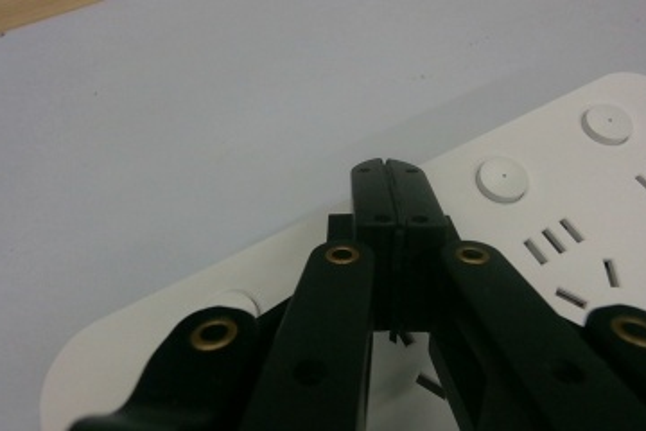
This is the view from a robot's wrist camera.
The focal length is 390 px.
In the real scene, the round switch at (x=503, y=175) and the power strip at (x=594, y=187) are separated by 2.7 cm, point to point.
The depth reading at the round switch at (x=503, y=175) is 11.6 cm.
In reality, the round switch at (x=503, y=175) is 1.5 cm wide.
